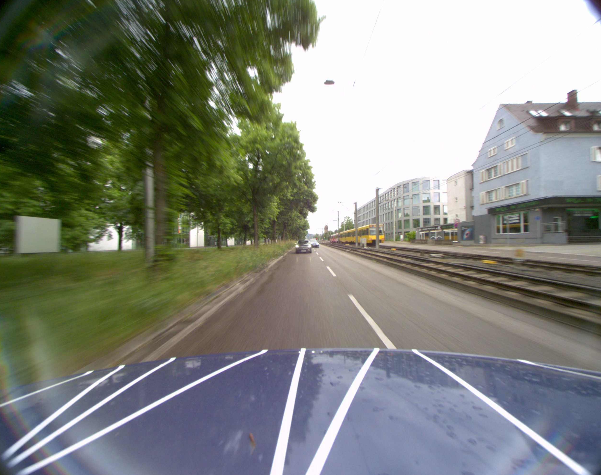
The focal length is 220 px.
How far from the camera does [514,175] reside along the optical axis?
83.2 feet

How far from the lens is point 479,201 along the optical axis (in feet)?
101

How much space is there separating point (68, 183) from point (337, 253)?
18413 millimetres

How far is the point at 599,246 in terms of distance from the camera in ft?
55.7

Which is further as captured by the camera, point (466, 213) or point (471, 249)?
point (466, 213)

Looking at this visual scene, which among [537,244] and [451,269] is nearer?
[451,269]

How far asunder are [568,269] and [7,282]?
2022 cm

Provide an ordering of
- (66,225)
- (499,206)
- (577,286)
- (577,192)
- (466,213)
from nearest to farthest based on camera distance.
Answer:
(577,286)
(66,225)
(577,192)
(499,206)
(466,213)

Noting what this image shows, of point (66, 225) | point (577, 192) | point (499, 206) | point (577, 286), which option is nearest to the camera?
point (577, 286)

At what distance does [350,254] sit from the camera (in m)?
19.5

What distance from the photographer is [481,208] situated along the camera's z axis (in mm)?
30325

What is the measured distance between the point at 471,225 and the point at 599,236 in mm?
9991

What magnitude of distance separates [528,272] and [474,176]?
37.6 m

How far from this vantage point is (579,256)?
47.5ft

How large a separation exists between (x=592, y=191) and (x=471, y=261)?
75.7ft

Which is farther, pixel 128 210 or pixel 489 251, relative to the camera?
pixel 489 251

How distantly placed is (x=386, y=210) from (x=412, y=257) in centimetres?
6564

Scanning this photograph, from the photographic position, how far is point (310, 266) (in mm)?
12637

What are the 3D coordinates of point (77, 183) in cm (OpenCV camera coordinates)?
(-836, -201, 830)

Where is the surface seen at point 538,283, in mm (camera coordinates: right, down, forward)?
(7574, 1460, 6774)

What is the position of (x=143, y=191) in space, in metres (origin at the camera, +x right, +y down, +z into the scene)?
(-7.56, -2.20, 10.60)

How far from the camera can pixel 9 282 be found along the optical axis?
608cm

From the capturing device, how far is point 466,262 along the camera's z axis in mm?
12478
